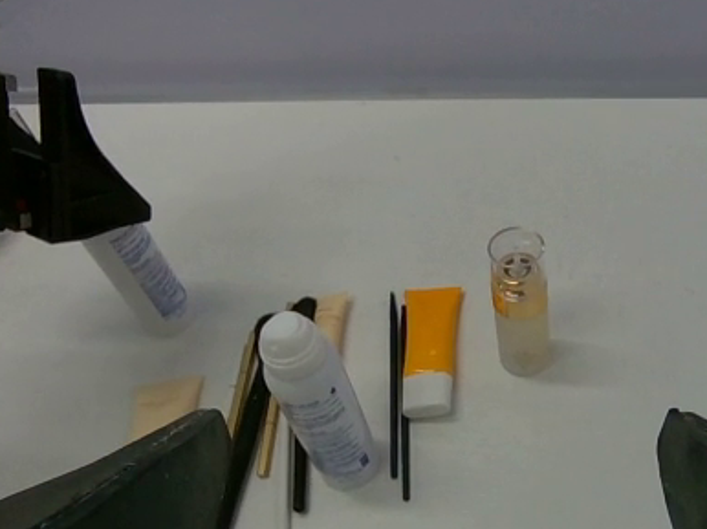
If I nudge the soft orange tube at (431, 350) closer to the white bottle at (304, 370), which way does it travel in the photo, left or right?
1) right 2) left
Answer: 2
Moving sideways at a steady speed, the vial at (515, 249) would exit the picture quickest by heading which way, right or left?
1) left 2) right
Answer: 2
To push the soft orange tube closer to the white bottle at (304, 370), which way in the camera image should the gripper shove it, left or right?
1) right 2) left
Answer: 2
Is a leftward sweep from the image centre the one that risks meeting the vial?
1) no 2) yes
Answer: 1
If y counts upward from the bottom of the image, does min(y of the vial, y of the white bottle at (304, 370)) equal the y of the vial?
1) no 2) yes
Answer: 1
